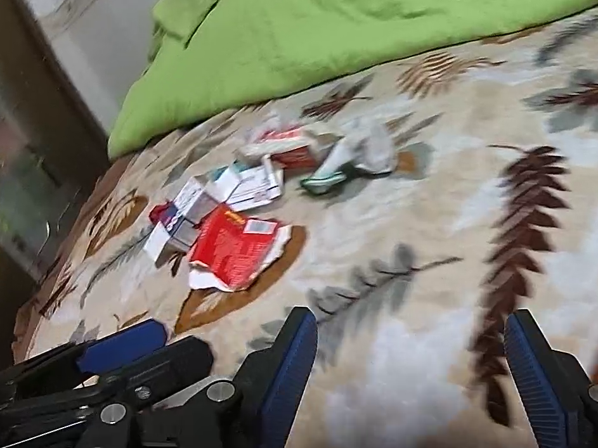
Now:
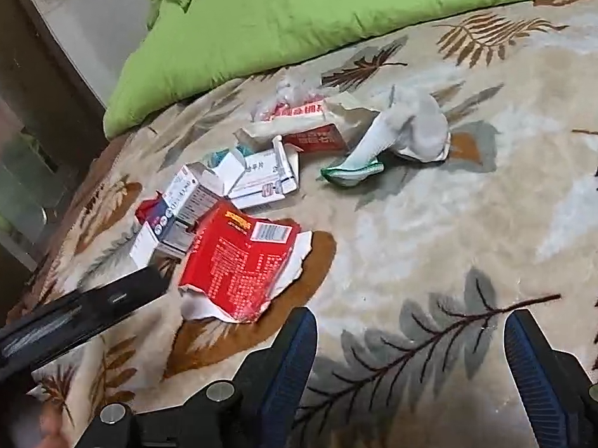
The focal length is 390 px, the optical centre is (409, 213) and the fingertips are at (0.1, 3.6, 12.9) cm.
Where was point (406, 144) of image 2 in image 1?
[361, 160]
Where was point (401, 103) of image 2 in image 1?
[357, 129]
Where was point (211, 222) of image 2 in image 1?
[213, 220]
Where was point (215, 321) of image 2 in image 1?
[215, 291]
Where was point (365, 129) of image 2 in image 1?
[331, 149]
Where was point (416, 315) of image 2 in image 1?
[360, 275]
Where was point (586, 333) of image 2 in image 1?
[476, 282]
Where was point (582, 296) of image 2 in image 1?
[476, 257]
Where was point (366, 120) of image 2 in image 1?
[334, 142]
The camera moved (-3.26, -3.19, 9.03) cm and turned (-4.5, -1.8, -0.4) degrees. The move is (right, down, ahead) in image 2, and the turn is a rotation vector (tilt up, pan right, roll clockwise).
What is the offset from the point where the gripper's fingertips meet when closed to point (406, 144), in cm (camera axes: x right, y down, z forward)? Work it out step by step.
Same point in image 1: (361, 160)
Lens distortion: small
Without the rotation = (361, 160) rotated by (4.5, 1.8, 0.4) degrees = (373, 128)
Disparity in x = 373 - 406 = -33 px
Pixels from centre = 373 - 409 = -36 px
Depth = (focal length × move right - pixels from centre × move ahead) / disparity = (390 × (-3.26) - (-36) × 9.03) / (-33) = (-1271.4 - (-325.08)) / (-33) = -946.32 / (-33) = 28.7 cm
Right of the camera = (x - centre x) × depth / focal length = (406 - 409) × 28.7 / 390 = -0.2 cm
Down from the camera = (y - centre y) × depth / focal length = (144 - 213) × 28.7 / 390 = -5.1 cm
From the fingertips = (right, down, depth) - fingertips = (-0.2, -5.1, 28.7) - (0.1, 3.6, 12.9) = (-0.3, -8.7, 15.8) cm
If I closed now, would that point be between the fingertips? no
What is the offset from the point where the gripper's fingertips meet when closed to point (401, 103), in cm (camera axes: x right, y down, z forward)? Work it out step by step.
Same point in image 1: (357, 129)
Lens distortion: small
Without the rotation = (357, 129) rotated by (4.5, 1.8, 0.4) degrees = (369, 96)
Disparity in x = 369 - 401 = -32 px
Pixels from centre = 369 - 409 = -40 px
Depth = (focal length × move right - pixels from centre × move ahead) / disparity = (390 × (-3.26) - (-40) × 9.03) / (-32) = (-1271.4 - (-361.2)) / (-32) = -910.2 / (-32) = 28.4 cm
Right of the camera ≈ -0.6 cm
Down from the camera ≈ -8.3 cm
From the fingertips = (right, down, depth) - fingertips = (-0.6, -8.3, 28.4) - (0.1, 3.6, 12.9) = (-0.7, -11.9, 15.5) cm
If I closed now, would that point be between the fingertips? no
